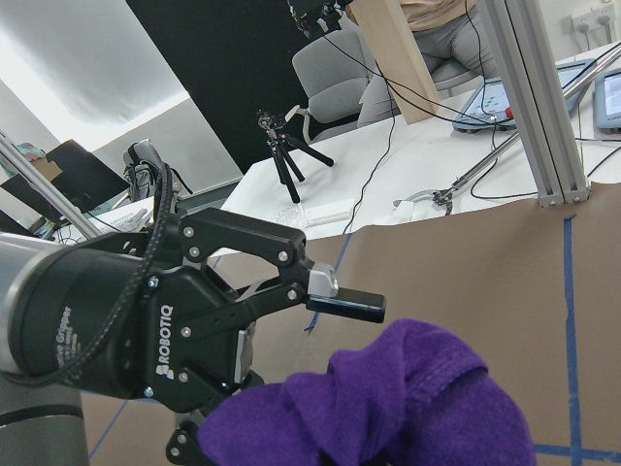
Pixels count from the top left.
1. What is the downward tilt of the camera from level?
30°
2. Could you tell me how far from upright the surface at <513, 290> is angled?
90°
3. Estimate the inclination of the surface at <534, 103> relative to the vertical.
2°
